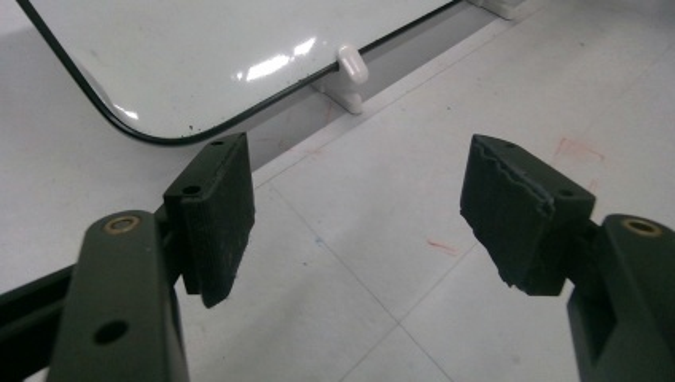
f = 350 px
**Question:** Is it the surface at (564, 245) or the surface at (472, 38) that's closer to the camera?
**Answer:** the surface at (564, 245)

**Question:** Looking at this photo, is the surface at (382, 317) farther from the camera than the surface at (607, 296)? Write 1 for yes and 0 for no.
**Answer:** 1

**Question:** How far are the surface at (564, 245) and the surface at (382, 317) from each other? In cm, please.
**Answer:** 8.4 cm

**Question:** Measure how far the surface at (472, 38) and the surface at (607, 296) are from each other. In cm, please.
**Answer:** 24.2 cm

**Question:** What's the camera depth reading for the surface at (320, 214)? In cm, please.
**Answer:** 16.9 cm

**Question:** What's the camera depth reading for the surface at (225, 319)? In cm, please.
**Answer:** 14.0 cm

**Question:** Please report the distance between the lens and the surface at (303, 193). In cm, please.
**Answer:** 17.5 cm

